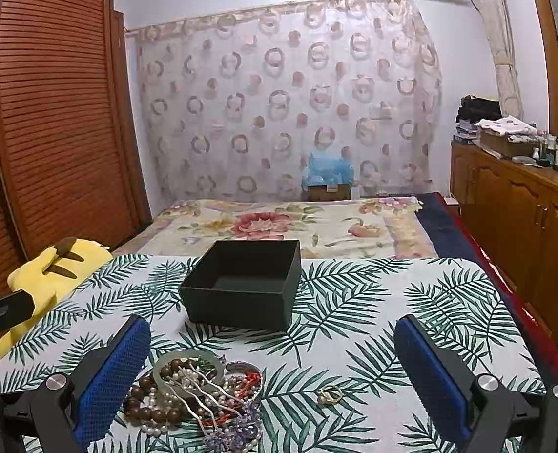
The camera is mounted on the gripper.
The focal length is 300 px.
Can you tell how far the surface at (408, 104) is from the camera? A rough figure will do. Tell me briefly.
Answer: Estimated at 191 cm.
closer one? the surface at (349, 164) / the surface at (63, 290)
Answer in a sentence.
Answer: The surface at (63, 290) is closer.
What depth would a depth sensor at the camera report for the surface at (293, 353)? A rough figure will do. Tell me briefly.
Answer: Roughly 30 cm from the viewpoint.
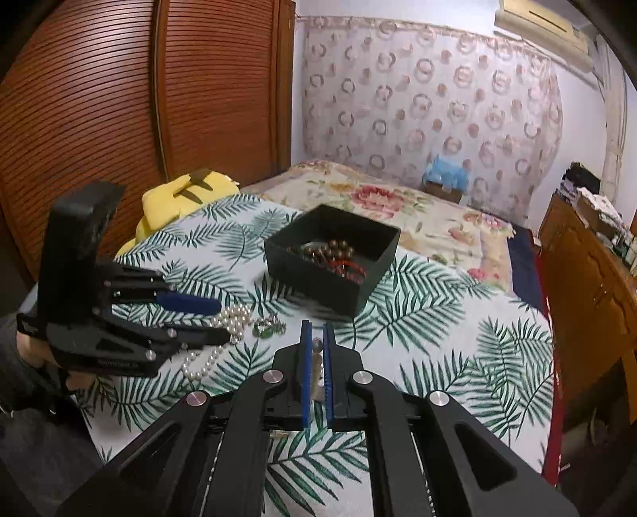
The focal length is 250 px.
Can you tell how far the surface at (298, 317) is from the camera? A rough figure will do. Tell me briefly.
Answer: Estimated at 27 cm.
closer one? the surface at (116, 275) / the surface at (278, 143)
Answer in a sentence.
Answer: The surface at (116, 275) is closer.
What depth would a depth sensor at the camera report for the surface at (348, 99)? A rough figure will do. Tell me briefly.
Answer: Roughly 176 cm from the viewpoint.
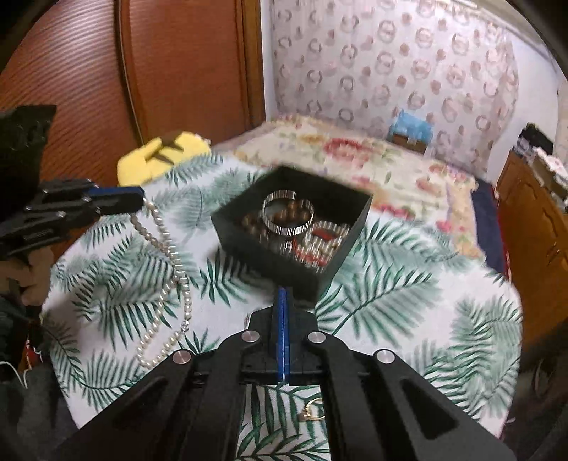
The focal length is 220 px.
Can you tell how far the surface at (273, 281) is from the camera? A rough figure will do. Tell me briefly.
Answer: Estimated at 22 cm.
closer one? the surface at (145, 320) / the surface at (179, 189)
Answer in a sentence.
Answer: The surface at (145, 320) is closer.
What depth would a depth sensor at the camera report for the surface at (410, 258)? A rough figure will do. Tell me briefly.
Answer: Roughly 23 cm from the viewpoint.
